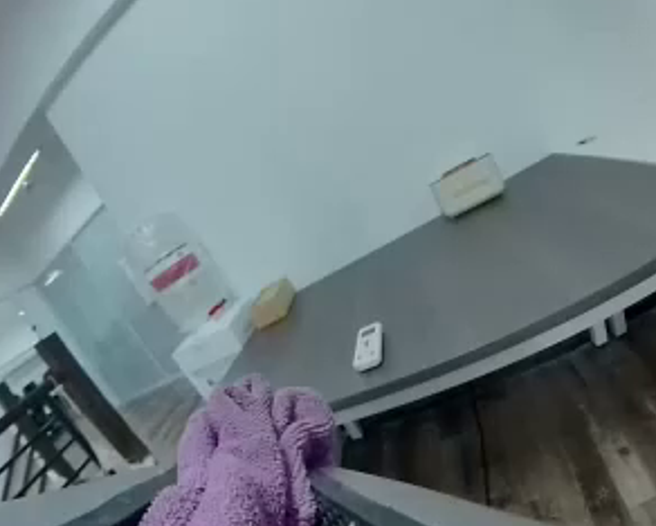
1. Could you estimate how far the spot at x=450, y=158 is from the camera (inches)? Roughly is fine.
Approx. 45 inches
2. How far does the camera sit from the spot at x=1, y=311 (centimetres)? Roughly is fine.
Approx. 300 centimetres
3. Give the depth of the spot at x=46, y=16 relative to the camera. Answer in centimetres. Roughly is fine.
Approx. 102 centimetres
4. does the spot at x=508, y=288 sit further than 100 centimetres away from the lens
No
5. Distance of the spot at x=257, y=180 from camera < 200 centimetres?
Yes
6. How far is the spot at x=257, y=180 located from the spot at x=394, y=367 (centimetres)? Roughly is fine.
Approx. 91 centimetres
